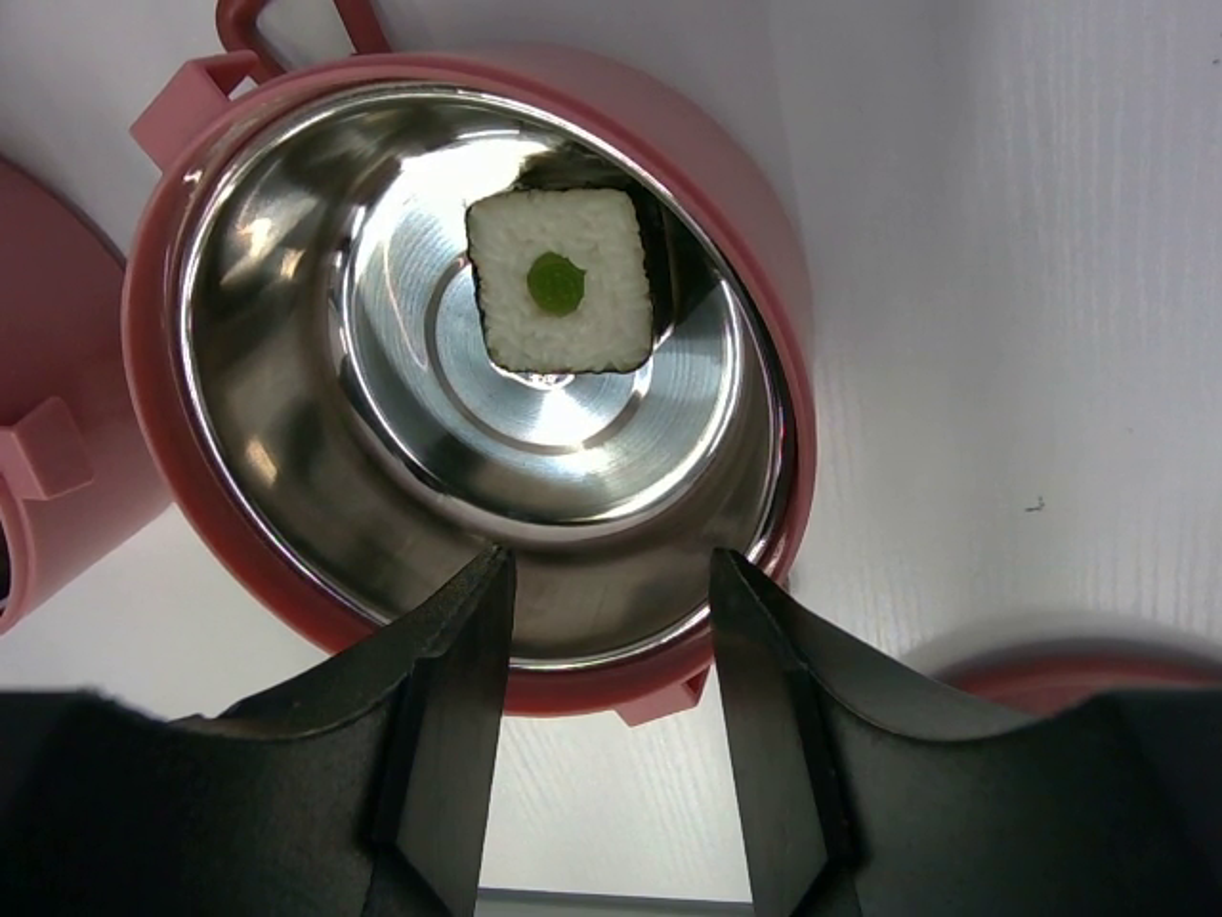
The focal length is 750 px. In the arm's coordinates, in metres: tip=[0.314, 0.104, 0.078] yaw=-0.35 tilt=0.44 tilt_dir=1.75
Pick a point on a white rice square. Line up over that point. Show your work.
White rice square: pixel (583, 224)
Going straight down, the gripper lands at: (668, 426)
Gap right in the picture ≈ -0.015 m
Gap up in the picture ≈ 0.057 m
Picture right, in the arm's axes = (cos(yaw), sin(yaw)) = (cos(-0.35), sin(-0.35)) = (0.939, -0.343)
Picture up, in the arm's axes = (-sin(yaw), cos(yaw)) = (0.343, 0.939)
Move = gap right * picture right + gap up * picture up = -0.015 * (0.939, -0.343) + 0.057 * (0.343, 0.939) = (0.005, 0.059) m
Target = tip + move = (0.314, 0.104) + (0.005, 0.059) = (0.319, 0.163) m
Distance to move = sqrt(0.005^2 + 0.059^2) = 0.059 m
Lined up to begin with (within 0.02 m)? 0.059 >= 0.02, so no
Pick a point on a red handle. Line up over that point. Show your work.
Red handle: pixel (239, 33)
Going straight down, the gripper lands at: (668, 426)
Gap right in the picture ≈ -0.105 m
Gap up in the picture ≈ 0.097 m
Picture right, in the arm's axes = (cos(yaw), sin(yaw)) = (cos(-0.35), sin(-0.35)) = (0.939, -0.343)
Picture up, in the arm's axes = (-sin(yaw), cos(yaw)) = (0.343, 0.939)
Move = gap right * picture right + gap up * picture up = -0.105 * (0.939, -0.343) + 0.097 * (0.343, 0.939) = (-0.065, 0.127) m
Target = tip + move = (0.314, 0.104) + (-0.065, 0.127) = (0.249, 0.231) m
Distance to move = sqrt((-0.065)^2 + 0.127^2) = 0.143 m
Lined up to begin with (within 0.02 m)? 0.143 >= 0.02, so no
